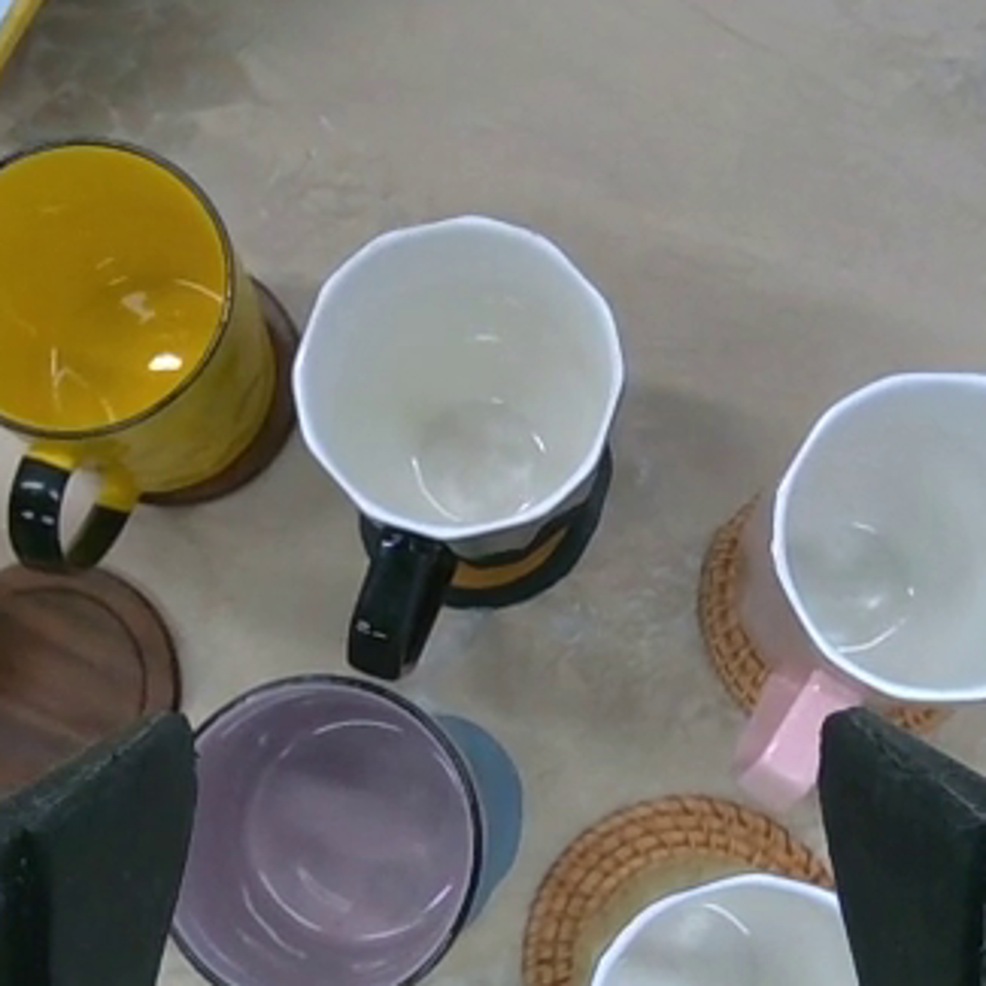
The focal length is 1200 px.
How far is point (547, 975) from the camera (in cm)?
39.1
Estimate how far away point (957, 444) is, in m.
0.319
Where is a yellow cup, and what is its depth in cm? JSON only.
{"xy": [86, 298], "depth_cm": 40.4}
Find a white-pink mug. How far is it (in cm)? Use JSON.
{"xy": [929, 556], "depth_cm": 37.2}
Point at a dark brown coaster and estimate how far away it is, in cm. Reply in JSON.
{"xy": [47, 662], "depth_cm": 40.6}
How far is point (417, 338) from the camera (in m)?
0.346
